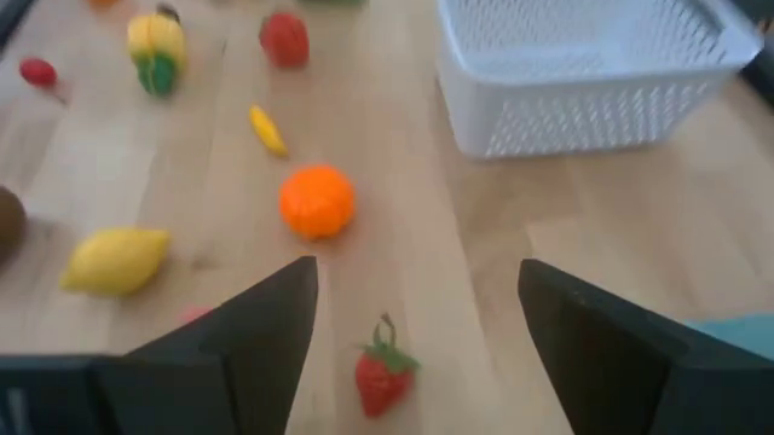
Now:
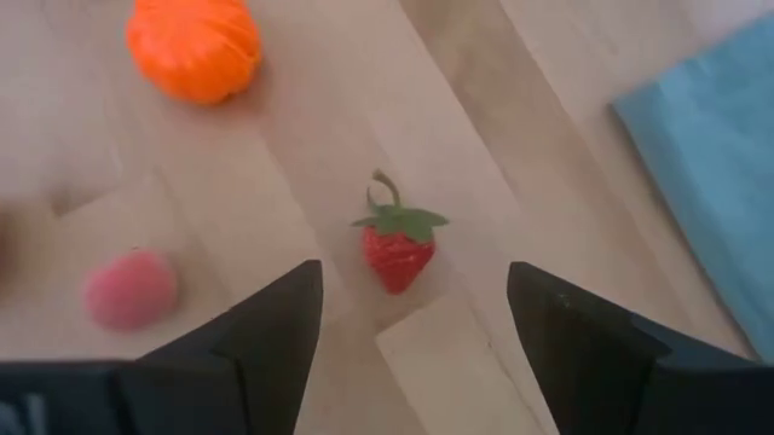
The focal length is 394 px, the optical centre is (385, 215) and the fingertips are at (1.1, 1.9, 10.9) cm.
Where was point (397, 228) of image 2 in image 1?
[381, 357]
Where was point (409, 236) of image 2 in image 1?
[386, 365]
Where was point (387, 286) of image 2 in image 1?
[365, 409]
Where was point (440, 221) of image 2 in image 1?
[414, 364]
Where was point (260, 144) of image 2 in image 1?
[325, 273]
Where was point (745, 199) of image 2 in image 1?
out of view
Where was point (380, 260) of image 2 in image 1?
[364, 382]
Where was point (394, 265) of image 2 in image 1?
[371, 388]
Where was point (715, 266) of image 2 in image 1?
out of view
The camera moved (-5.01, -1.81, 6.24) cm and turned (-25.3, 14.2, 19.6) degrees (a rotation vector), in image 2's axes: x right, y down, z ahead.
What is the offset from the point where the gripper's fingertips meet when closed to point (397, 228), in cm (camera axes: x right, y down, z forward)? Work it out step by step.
Same point in image 1: (381, 357)
Lens distortion: small
Without the rotation = (381, 357) rotated by (25.3, -14.2, -19.6) degrees = (302, 191)
Parallax in x = 302 - 397 = -95 px
Pixels from centre = 302 - 385 = -83 px
Depth = (focal length * move right - pixels from centre * move ahead) / parallax = (394 * (-5.01) - (-83) * 6.24) / (-95) = (-1973.94 - (-517.92)) / (-95) = -1456.02 / (-95) = 15.3 cm
Right of the camera = (x - centre x) * depth / focal length = (397 - 385) * 15.3 / 394 = 0.5 cm
Down from the camera = (y - centre y) * depth / focal length = (228 - 215) * 15.3 / 394 = 0.5 cm
Offset = (right, down, depth) - fingertips = (0.5, 0.5, 15.3) - (1.1, 1.9, 10.9) = (-0.6, -1.4, 4.4) cm
Between the fingers? no
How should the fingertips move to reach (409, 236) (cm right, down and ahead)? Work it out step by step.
Same point in image 1: (386, 365)
Lens distortion: small
Without the rotation = (386, 365) rotated by (25.3, -14.2, -19.6) degrees = (309, 196)
Parallax in x = 309 - 409 = -100 px
Pixels from centre = 309 - 385 = -76 px
Depth = (focal length * move right - pixels from centre * move ahead) / parallax = (394 * (-5.01) - (-76) * 6.24) / (-100) = (-1973.94 - (-474.24)) / (-100) = -1499.7 / (-100) = 15.0 cm
Right of the camera = (x - centre x) * depth / focal length = (409 - 385) * 15.0 / 394 = 0.9 cm
Down from the camera = (y - centre y) * depth / focal length = (236 - 215) * 15.0 / 394 = 0.8 cm
Offset = (right, down, depth) - fingertips = (0.9, 0.8, 15.0) - (1.1, 1.9, 10.9) = (-0.2, -1.1, 4.1) cm
Between the fingers? no
